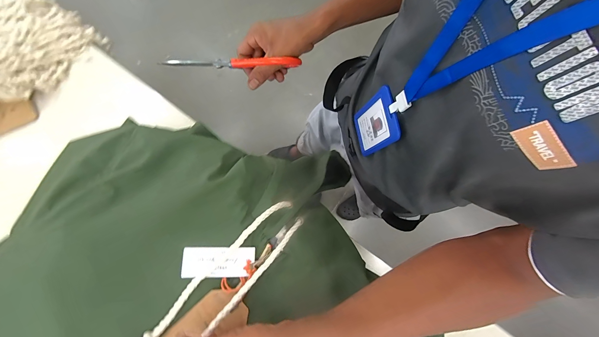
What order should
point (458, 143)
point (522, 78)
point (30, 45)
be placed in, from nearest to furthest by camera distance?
point (522, 78) → point (458, 143) → point (30, 45)

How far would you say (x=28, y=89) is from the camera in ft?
1.85

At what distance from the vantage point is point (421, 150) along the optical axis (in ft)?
0.93

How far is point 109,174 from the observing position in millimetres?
309

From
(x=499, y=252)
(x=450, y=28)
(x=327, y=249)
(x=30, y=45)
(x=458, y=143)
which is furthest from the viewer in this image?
(x=30, y=45)

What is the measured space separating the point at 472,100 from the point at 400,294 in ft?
0.59

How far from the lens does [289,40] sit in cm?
36.2

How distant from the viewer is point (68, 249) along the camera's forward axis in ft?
0.92

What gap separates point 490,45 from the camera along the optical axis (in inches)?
6.90

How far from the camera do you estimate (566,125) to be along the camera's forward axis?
0.15m

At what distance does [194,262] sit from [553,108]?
342mm

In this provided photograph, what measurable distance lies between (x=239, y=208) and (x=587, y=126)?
0.30 metres

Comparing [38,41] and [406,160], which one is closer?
[406,160]

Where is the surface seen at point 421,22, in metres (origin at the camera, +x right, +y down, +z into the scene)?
(0.105, -0.125, 0.223)

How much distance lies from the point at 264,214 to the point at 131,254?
6.07 inches

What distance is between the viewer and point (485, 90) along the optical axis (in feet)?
0.60

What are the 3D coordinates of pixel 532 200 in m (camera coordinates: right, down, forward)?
(0.203, 0.028, 0.225)

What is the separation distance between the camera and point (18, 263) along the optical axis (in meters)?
0.28

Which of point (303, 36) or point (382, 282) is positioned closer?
point (382, 282)

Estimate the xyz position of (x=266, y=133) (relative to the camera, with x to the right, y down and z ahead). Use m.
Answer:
(-0.178, -0.192, 1.413)

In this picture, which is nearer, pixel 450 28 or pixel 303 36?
pixel 450 28

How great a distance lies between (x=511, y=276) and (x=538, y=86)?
0.608 ft

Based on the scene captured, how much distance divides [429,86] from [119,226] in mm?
355
